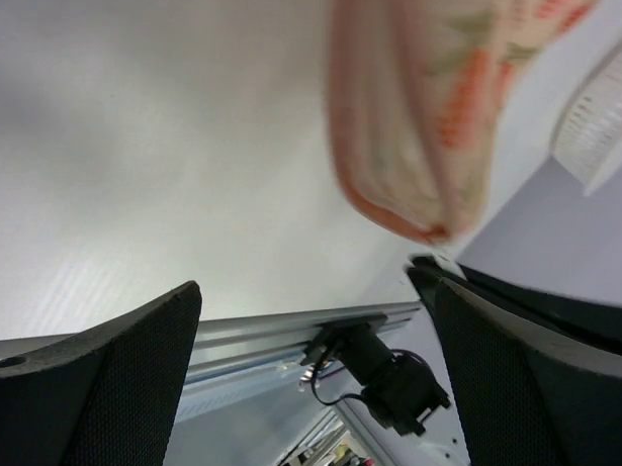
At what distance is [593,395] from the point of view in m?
0.060

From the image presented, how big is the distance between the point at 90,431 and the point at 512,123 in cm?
47.1

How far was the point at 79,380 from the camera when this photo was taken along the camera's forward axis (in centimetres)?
7.6

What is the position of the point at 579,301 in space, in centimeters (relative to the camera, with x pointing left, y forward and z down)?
(-11.2, 16.2, 2.9)

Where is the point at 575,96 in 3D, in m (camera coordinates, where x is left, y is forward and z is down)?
(-0.349, 0.513, -0.180)

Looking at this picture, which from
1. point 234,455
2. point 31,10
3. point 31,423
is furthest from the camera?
point 234,455

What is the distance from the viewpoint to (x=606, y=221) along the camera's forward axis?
2.194 ft

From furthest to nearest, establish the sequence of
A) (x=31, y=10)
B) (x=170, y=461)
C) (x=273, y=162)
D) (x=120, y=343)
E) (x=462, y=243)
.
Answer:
1. (x=462, y=243)
2. (x=170, y=461)
3. (x=273, y=162)
4. (x=31, y=10)
5. (x=120, y=343)

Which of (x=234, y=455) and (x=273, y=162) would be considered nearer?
(x=273, y=162)

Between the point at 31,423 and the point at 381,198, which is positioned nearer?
the point at 31,423

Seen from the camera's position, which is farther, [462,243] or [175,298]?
[462,243]

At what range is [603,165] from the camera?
0.511m

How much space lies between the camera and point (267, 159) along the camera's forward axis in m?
0.216

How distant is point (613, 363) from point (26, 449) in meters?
0.102

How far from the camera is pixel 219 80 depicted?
16.5 centimetres

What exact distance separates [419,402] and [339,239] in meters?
0.260

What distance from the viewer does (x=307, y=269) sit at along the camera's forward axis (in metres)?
0.343

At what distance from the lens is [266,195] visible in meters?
0.237

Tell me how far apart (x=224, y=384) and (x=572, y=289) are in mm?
621

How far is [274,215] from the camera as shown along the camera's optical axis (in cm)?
25.7

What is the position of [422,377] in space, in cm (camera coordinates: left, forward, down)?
(-13.9, 48.8, 18.0)

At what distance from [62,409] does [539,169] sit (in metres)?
0.819

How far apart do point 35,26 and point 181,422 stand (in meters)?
0.368
